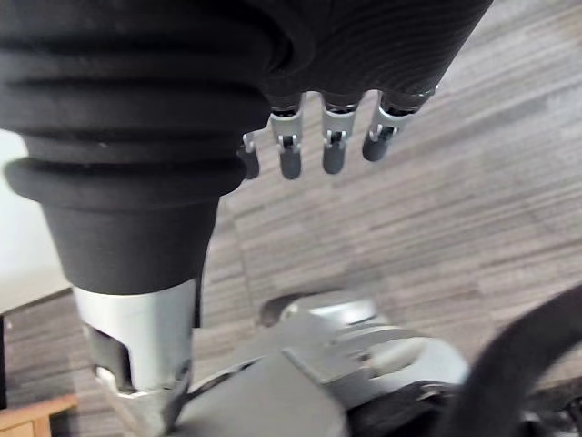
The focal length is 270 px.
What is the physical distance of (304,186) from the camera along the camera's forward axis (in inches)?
25.44

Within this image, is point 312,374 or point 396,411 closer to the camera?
point 396,411

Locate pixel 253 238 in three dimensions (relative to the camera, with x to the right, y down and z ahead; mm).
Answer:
(-74, 26, 676)

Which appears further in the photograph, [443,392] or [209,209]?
[443,392]

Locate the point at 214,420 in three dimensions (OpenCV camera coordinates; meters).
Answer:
(-0.036, 0.100, 0.144)

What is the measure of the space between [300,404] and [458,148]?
0.58 m

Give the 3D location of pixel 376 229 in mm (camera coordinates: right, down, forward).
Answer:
(201, 3, 591)

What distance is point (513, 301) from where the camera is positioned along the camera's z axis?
51.1 cm

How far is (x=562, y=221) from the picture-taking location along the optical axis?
493mm

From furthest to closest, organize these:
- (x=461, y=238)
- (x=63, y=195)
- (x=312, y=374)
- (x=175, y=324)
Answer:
(x=461, y=238), (x=312, y=374), (x=175, y=324), (x=63, y=195)

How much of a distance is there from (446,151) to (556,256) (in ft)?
0.89

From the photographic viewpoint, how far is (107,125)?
0.05 m

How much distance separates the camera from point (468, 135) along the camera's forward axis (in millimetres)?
546

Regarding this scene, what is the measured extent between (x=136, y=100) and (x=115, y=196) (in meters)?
0.02

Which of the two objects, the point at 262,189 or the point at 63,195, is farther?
the point at 262,189

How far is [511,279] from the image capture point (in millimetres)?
513

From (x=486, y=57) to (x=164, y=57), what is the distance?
0.73m

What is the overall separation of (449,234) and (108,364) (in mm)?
606

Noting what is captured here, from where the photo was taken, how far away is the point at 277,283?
0.65 metres

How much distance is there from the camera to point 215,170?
0.06m

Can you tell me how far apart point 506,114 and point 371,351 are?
0.58 metres

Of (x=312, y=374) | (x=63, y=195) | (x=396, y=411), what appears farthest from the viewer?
(x=312, y=374)

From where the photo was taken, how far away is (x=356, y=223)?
0.60 m
